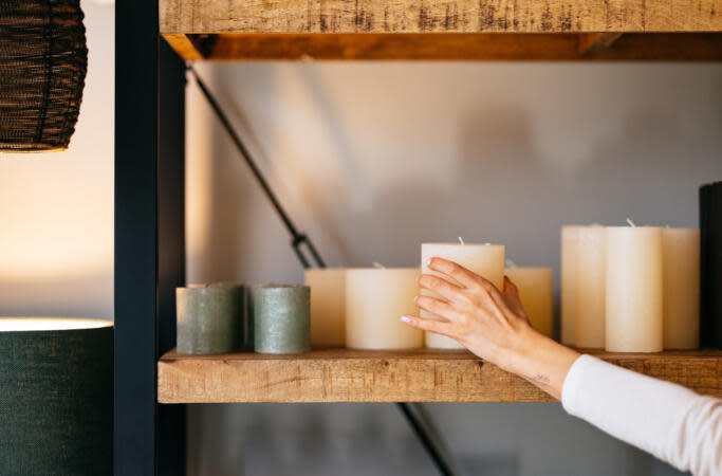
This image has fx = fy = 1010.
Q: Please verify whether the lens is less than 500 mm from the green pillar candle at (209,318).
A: no
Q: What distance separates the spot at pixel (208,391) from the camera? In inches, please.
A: 45.4
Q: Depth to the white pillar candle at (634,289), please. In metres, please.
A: 1.210
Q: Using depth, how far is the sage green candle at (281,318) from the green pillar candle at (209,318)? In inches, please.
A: 3.4
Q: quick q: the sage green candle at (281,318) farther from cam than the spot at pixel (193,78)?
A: no
